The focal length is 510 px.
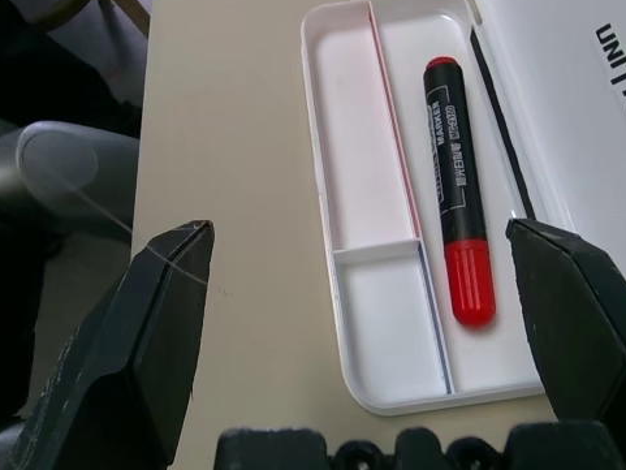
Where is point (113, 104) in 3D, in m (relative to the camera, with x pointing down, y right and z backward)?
(-0.245, -0.374, -0.954)

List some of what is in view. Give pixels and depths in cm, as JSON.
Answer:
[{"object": "glossy white plastic pencil case", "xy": [588, 146], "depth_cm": 19.1}]

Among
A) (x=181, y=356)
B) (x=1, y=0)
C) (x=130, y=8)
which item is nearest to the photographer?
(x=181, y=356)

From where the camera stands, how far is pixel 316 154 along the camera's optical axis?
23.7cm

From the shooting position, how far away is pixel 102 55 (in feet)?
3.85

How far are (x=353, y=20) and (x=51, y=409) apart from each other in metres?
0.25

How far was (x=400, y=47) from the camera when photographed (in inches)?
10.08

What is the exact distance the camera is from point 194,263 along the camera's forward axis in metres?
0.11

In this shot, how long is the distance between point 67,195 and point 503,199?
0.33m

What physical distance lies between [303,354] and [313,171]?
3.31 inches

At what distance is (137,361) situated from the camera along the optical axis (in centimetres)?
7.7

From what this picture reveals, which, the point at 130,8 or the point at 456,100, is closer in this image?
the point at 456,100

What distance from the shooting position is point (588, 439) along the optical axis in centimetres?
6.1

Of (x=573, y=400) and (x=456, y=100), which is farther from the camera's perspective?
(x=456, y=100)

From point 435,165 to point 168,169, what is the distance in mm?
127

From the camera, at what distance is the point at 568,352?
92 mm

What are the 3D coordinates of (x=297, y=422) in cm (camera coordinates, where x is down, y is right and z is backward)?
(7.1, -0.6, -19.8)

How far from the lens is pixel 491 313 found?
19.5cm
